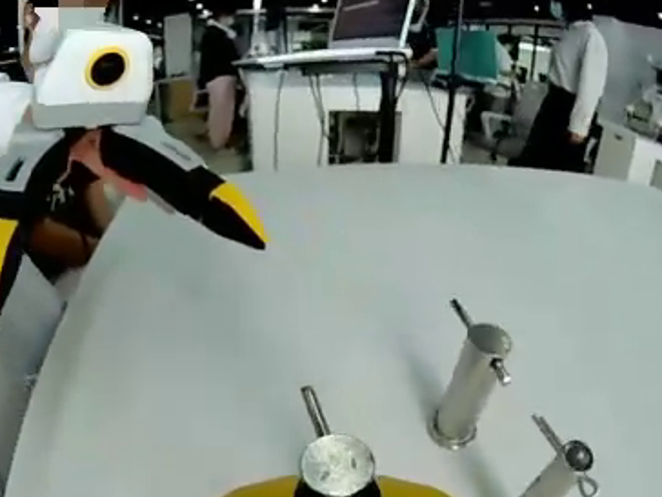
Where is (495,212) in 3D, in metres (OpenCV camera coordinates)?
(0.199, -0.049, 0.442)

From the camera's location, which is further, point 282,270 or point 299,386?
point 282,270

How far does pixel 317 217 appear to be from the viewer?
1.309 ft

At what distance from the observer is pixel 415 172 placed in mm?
555

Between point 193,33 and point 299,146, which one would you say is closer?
point 299,146

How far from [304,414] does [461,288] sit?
0.548 ft

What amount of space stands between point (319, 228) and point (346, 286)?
0.336 feet

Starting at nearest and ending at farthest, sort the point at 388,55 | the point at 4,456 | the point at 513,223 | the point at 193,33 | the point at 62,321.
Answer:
1. the point at 4,456
2. the point at 62,321
3. the point at 513,223
4. the point at 388,55
5. the point at 193,33

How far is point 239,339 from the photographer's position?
9.20 inches

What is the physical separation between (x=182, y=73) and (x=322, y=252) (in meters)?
4.91

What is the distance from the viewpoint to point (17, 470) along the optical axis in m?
0.13

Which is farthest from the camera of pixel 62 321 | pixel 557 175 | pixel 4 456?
pixel 557 175

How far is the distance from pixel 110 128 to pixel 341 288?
0.660 ft

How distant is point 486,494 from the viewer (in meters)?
0.14

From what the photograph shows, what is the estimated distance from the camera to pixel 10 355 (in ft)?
0.64

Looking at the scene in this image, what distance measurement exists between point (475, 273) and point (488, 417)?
5.96 inches

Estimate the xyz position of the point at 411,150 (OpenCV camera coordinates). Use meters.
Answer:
(0.437, -0.542, 2.034)

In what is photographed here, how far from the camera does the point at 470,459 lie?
0.521 ft

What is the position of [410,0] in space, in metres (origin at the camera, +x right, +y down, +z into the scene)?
(0.135, -0.426, 0.551)

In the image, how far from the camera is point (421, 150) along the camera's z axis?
2.02m

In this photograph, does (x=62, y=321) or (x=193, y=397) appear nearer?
(x=193, y=397)

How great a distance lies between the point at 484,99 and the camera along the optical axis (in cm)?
224.9

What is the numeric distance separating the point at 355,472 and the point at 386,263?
24.0 centimetres
